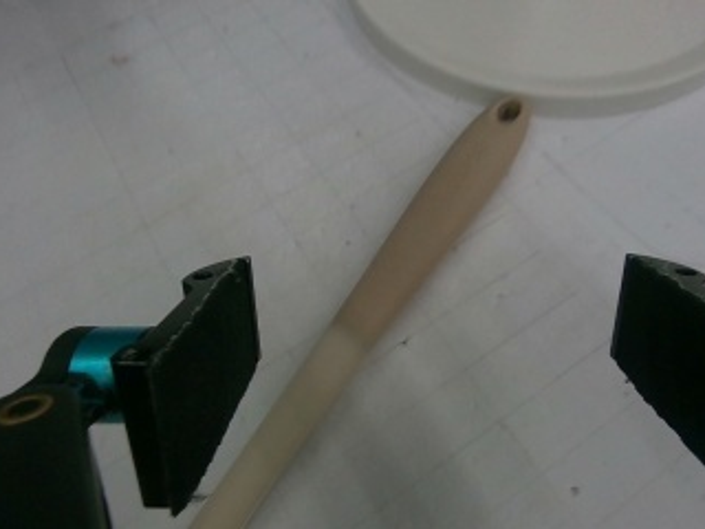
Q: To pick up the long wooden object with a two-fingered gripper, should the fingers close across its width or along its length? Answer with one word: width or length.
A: Width
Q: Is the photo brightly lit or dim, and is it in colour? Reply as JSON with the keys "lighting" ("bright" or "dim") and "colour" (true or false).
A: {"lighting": "dim", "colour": true}
Q: Of the surface at (34, 71) and the surface at (150, 325), which sits deeper in the scene?
A: The surface at (34, 71)
Q: What is the distance between the camera and the handle at (404, 265)? No need to be exact.
A: Roughly 165 mm
Q: how about the surface at (254, 206), is it farther than 100 mm from the camera
(Y/N)
A: Y
Q: Which one is closer to the lens, the surface at (408, 217) or the surface at (168, 168), in this image?
A: The surface at (408, 217)
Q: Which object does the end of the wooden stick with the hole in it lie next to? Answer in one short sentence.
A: It lies next to the rim of a round, pale object.
